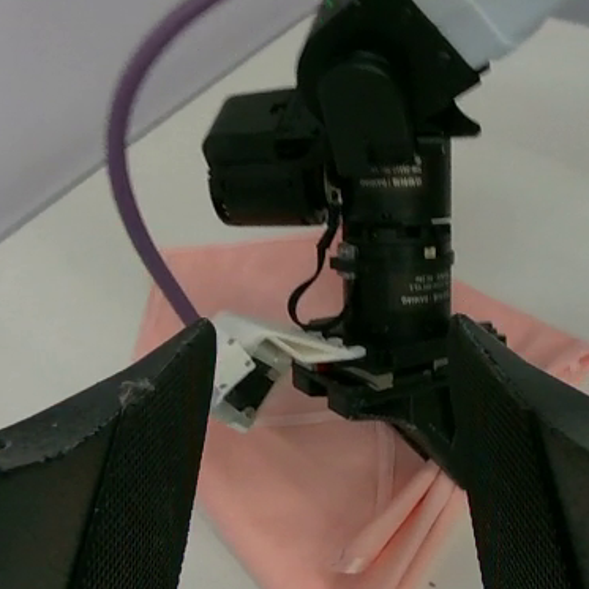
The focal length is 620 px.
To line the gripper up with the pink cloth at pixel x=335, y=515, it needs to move 0.004 metres right.
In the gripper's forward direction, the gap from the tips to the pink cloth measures 0.034 metres.
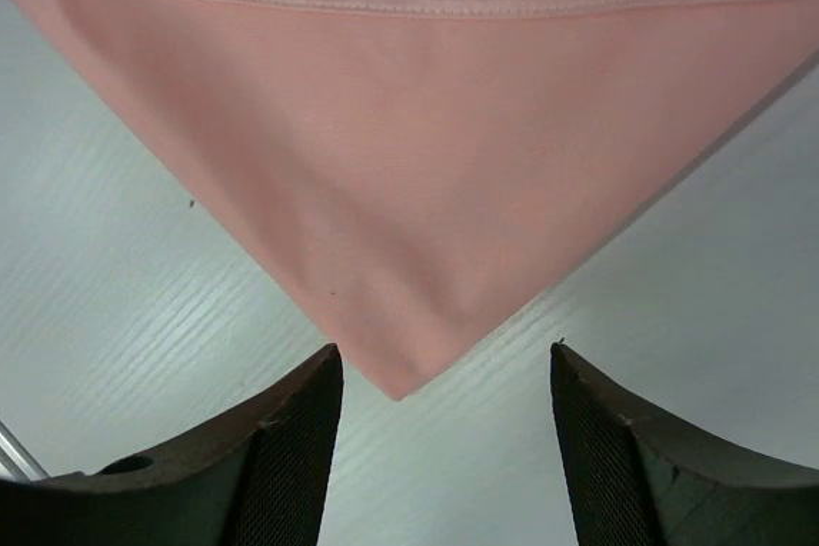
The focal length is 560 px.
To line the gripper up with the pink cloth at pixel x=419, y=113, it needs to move 0.008 metres left.
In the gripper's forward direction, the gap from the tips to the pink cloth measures 0.081 metres.
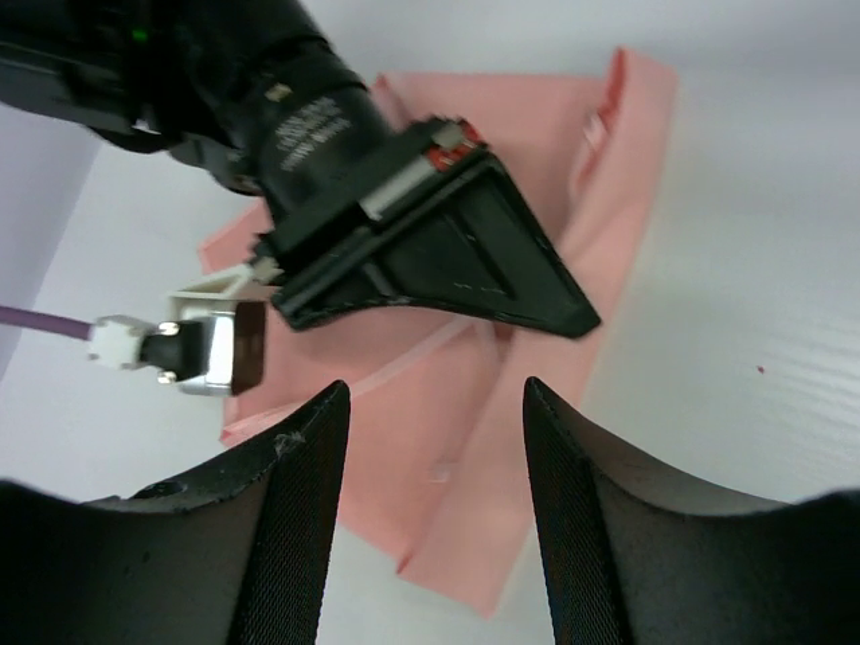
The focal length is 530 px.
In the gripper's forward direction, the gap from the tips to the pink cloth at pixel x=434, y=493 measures 0.017 metres.
